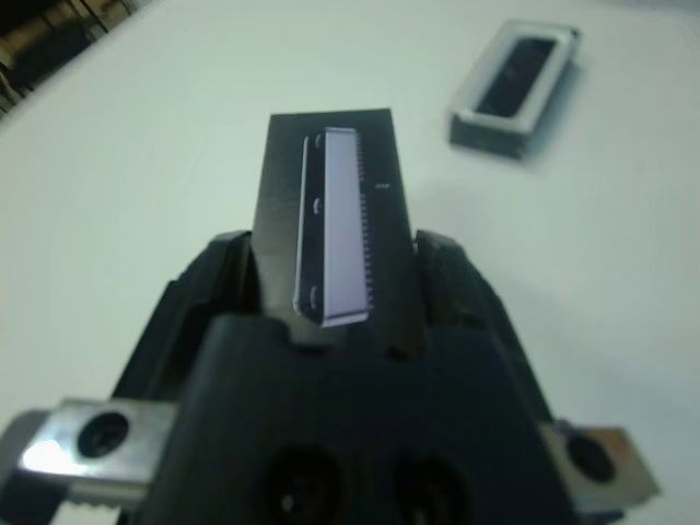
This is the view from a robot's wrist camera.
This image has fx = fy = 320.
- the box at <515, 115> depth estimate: 190mm
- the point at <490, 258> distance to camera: 178mm
